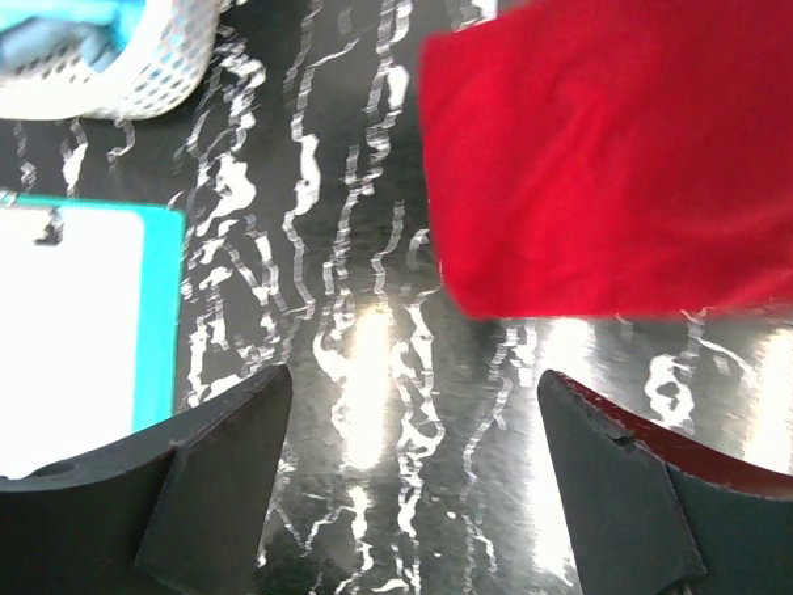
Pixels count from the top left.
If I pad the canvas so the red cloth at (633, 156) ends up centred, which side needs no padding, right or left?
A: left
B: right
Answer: A
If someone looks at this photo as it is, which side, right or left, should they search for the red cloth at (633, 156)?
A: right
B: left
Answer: A
